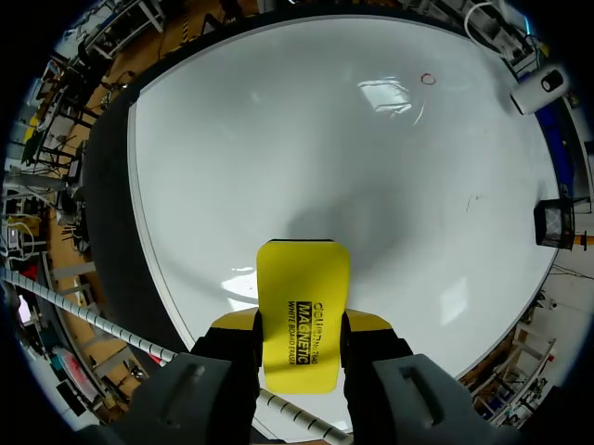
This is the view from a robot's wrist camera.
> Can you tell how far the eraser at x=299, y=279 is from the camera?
9.3 centimetres
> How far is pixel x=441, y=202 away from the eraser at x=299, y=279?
15.9 centimetres
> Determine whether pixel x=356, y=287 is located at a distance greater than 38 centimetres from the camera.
No
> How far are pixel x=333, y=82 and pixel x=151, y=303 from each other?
31.2 centimetres
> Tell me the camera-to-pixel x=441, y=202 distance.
15.5 centimetres
